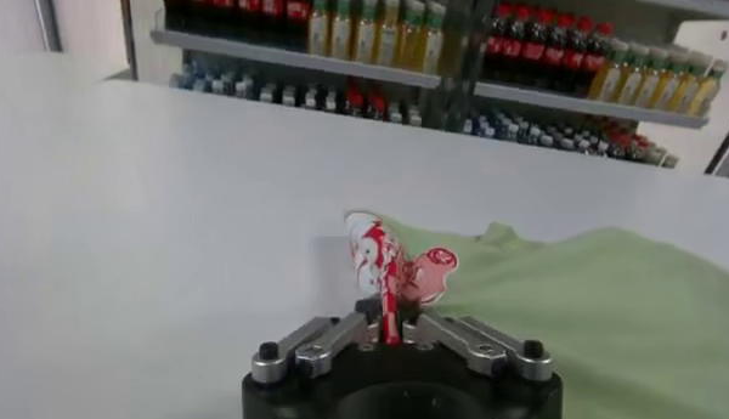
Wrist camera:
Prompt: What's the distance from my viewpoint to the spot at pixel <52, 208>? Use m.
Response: 0.269 metres.

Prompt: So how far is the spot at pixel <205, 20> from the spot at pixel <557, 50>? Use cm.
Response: Straight line: 109.4 centimetres.

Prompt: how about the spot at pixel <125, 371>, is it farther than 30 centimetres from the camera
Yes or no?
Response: no

